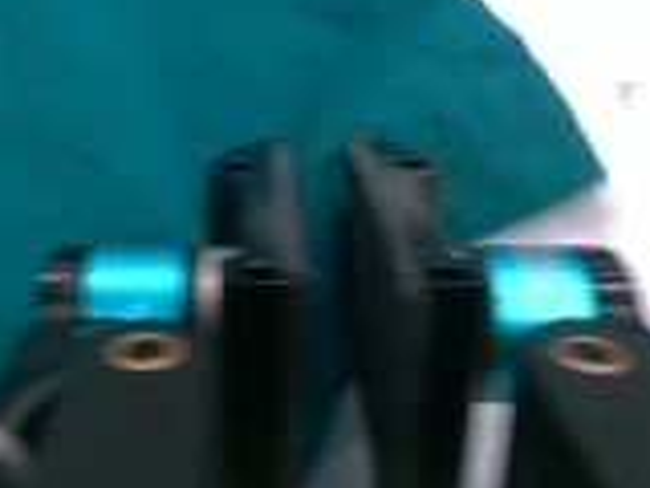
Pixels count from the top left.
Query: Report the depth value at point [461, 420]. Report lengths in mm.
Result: 82
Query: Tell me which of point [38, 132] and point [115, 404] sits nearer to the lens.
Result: point [115, 404]
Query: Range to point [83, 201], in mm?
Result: 102
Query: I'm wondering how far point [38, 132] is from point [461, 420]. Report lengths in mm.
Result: 61
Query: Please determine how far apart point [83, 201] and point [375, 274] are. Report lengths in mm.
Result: 37
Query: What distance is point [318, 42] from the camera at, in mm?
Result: 118
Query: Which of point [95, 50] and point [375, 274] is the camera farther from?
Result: point [95, 50]
